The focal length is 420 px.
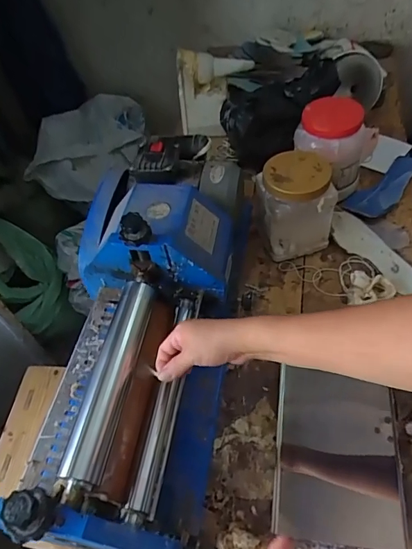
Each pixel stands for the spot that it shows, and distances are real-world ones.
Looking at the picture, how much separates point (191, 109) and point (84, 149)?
60.4 centimetres

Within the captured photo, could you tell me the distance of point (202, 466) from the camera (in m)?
0.606

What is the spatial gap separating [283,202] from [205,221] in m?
0.153

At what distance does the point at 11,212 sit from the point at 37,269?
230 millimetres

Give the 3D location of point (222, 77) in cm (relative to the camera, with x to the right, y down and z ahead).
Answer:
(4.0, -48.7, 103.6)

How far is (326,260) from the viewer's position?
829 millimetres

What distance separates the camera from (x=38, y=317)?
1.441m

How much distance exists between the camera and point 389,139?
1.025 m

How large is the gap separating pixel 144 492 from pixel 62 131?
1321mm

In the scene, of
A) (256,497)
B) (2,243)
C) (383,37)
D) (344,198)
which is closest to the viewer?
(256,497)

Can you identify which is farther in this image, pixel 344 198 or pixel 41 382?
pixel 41 382

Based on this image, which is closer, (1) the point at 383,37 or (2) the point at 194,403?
(2) the point at 194,403

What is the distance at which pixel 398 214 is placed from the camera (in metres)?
0.883

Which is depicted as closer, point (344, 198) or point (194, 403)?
point (194, 403)

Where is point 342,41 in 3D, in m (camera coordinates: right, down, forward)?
(0.401, -0.683, 1.226)

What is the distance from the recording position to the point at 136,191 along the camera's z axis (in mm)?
679

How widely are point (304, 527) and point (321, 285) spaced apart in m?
0.559

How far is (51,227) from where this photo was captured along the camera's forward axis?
1628 mm

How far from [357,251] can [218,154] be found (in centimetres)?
44.1

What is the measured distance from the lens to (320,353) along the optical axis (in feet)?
1.417

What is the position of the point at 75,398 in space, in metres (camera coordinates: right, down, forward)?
(-0.178, 0.170, 0.571)

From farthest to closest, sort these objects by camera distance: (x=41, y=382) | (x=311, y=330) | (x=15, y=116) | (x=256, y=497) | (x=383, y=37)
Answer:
(x=15, y=116) → (x=383, y=37) → (x=41, y=382) → (x=256, y=497) → (x=311, y=330)

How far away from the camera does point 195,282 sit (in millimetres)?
627
